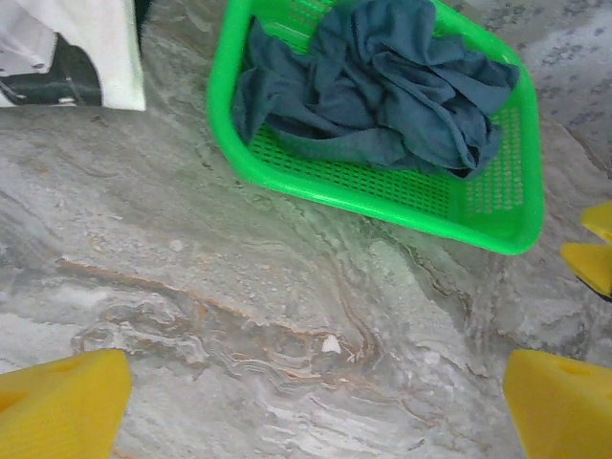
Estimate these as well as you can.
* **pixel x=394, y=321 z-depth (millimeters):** 416
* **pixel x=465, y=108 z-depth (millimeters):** 422
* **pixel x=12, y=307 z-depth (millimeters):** 272
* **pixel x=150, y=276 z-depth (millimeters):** 317
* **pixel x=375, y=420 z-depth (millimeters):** 382
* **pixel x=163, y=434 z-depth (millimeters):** 297
